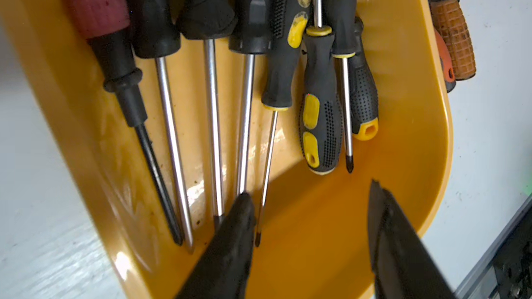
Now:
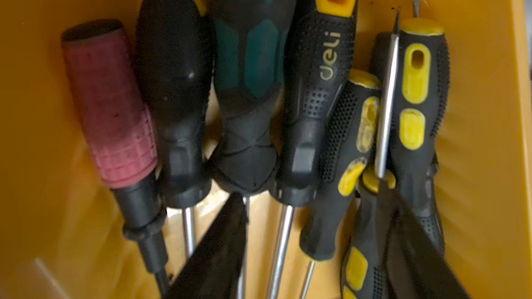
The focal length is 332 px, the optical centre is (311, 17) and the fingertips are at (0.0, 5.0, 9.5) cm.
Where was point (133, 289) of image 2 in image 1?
[118, 146]
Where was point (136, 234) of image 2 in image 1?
[116, 84]
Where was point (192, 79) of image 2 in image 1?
out of view
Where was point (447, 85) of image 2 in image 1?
out of view
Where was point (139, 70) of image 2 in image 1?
out of view
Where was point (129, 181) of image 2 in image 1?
[109, 29]
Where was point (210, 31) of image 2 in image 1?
out of view
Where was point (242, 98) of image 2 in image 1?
out of view
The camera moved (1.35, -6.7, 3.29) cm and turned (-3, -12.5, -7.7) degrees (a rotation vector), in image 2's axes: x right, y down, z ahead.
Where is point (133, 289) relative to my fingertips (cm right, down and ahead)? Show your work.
Match in image 1: (118, 146)
Lens distortion: small
Without the rotation = (118, 146) rotated by (3, 12.5, 7.7) degrees = (195, 96)
Shift in y = 96 − 289 = -193 px
Pixels from centre = 96 − 17 = 79 px
Depth = (focal length × move down − pixels from centre × move ahead) / shift = (332 × (-6.7) − 79 × 3.29) / (-193) = (-2224.4 − 259.91) / (-193) = -2484.31 / (-193) = 12.9 cm
Right of the camera ≈ -7.0 cm
Down from the camera ≈ 10.0 cm
From the fingertips = (right, down, depth) − fingertips = (-7.0, 10.0, 12.9) − (0.0, 5.0, 9.5) = (-7.0, 5.0, 3.4) cm
Between the fingers? no
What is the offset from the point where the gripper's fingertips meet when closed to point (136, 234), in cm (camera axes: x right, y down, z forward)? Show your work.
Match in image 1: (116, 84)
Lens distortion: small
Without the rotation = (116, 84) rotated by (3, 12.5, 7.7) degrees = (199, 41)
Shift in y = 41 − 234 = -193 px
Pixels from centre = 41 − 17 = 24 px
Depth = (focal length × move down − pixels from centre × move ahead) / shift = (332 × (-6.7) − 24 × 3.29) / (-193) = (-2224.4 − 78.96) / (-193) = -2303.36 / (-193) = 11.9 cm
Right of the camera ≈ -6.3 cm
Down from the camera ≈ 7.3 cm
From the fingertips = (right, down, depth) − fingertips = (-6.3, 7.3, 11.9) − (0.0, 5.0, 9.5) = (-6.3, 2.3, 2.4) cm
Between the fingers? no
